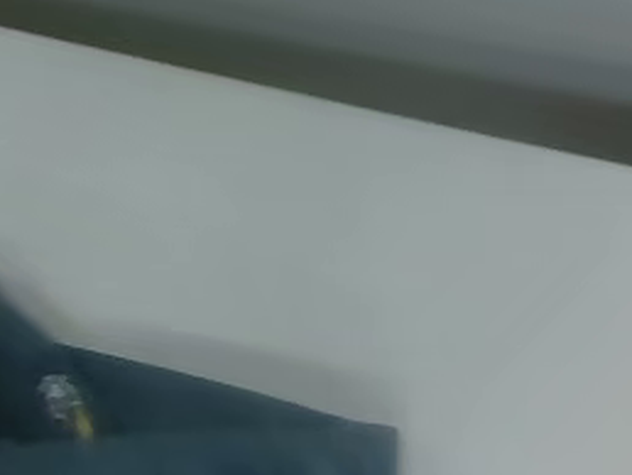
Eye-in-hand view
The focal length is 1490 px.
Guess how far the spot at pixel <398, 314> is from the lens. A rough figure will do. Reply in plain English.

The spot at pixel <398, 314> sits about 53 cm away.

What's the z-distance of the spot at pixel <527, 201> from the camera? A rough figure will do. Reply in plain English.

Approximately 54 cm.

How far away from the viewer does the spot at pixel <398, 407> sit? A rough figure will do. Reply in plain English.

The depth is 51 cm.

